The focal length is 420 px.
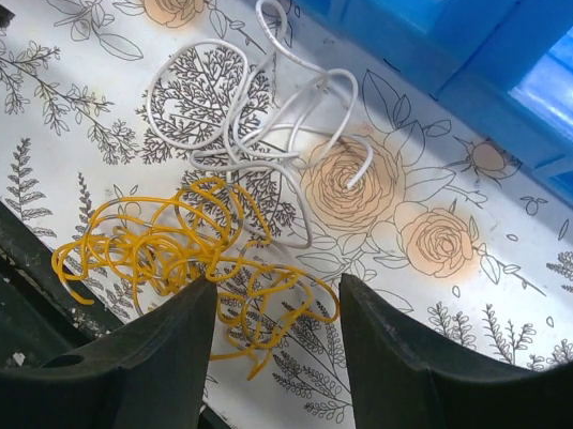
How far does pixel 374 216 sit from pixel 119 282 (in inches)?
4.30

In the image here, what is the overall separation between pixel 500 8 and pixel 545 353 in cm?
13.1

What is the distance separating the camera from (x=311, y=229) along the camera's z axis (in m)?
0.159

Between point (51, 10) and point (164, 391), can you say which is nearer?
point (164, 391)

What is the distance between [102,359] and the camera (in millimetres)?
73

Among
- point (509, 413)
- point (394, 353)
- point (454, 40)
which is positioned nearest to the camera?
point (509, 413)

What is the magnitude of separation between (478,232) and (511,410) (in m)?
0.131

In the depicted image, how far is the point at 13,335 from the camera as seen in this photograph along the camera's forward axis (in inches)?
7.25

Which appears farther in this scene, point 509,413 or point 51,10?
point 51,10

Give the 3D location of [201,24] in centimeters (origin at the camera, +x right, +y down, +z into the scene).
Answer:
(-3.4, -7.7, 17.2)

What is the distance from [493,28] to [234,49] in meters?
0.102

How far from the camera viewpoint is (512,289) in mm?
163

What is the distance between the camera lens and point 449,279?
0.165m

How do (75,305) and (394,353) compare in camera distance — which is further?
(75,305)

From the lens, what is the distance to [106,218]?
0.175 metres

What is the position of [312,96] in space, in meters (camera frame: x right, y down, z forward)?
(0.010, -0.047, 0.169)

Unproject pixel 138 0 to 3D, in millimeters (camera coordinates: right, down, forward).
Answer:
(-61, -88, 174)

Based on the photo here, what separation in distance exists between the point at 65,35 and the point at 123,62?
2.8cm

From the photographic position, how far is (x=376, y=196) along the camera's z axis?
0.167 m

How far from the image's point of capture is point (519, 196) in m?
0.163

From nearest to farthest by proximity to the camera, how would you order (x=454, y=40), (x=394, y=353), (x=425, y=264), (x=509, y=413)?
(x=509, y=413), (x=394, y=353), (x=454, y=40), (x=425, y=264)

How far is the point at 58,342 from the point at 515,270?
19.5 cm

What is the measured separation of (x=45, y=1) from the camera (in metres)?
0.177
